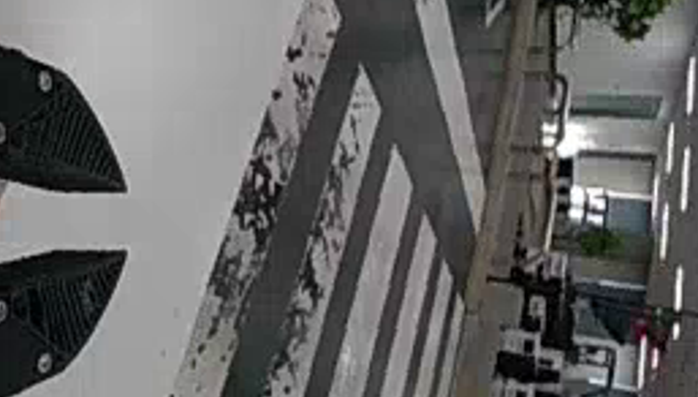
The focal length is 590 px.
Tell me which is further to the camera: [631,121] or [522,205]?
[631,121]

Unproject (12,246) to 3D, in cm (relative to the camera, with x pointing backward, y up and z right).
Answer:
(-37.8, -3.2, -22.7)

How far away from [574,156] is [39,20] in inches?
579.35

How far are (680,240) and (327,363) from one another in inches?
361.48

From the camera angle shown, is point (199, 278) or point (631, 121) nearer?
point (199, 278)

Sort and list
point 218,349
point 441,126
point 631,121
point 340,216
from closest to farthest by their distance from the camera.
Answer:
point 218,349 < point 340,216 < point 441,126 < point 631,121

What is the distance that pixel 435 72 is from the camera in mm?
4300

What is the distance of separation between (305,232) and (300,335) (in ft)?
1.525

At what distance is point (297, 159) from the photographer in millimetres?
2415

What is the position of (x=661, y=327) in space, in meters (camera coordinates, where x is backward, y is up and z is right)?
(-5.868, -1.249, 2.990)

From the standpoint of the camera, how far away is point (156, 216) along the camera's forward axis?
0.513 m

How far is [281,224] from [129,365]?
184.0cm

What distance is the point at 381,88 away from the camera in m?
3.273

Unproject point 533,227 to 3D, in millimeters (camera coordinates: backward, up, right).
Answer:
(-9920, -475, 2994)

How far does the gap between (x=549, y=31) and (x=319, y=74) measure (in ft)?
23.520

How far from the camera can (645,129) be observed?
43.992 ft

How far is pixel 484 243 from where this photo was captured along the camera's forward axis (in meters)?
6.700

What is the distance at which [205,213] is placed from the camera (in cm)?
57.8

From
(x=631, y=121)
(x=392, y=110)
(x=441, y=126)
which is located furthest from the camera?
(x=631, y=121)

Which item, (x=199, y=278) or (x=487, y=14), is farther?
(x=487, y=14)

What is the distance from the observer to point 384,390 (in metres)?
3.887

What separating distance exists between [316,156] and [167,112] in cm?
206.8

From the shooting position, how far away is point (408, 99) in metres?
3.759
